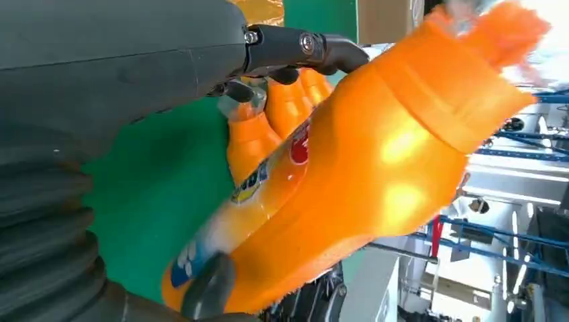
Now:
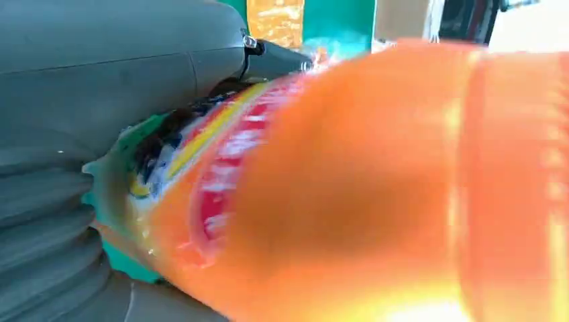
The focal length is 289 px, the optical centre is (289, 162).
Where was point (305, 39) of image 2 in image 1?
hidden
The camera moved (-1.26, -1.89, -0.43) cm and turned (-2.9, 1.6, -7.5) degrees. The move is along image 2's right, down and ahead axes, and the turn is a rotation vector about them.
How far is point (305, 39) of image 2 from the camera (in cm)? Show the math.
Match in image 1: hidden, so can't triangulate
Depth by eye: about 49.4 cm
